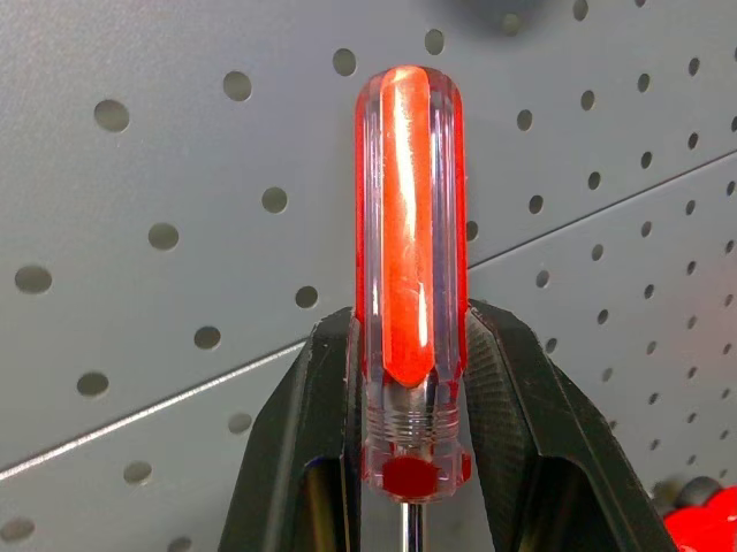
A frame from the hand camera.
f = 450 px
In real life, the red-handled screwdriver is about 0.087 meters long.
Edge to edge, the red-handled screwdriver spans 0.024 meters.
